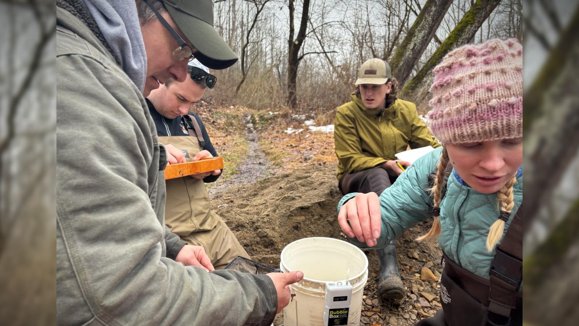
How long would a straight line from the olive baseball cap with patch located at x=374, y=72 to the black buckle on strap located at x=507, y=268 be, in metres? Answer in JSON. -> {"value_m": 1.66}
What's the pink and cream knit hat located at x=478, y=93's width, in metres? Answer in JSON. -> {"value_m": 0.21}
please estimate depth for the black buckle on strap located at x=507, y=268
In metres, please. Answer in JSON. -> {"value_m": 0.93}
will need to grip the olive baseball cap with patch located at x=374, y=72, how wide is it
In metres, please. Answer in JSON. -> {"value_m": 0.15}
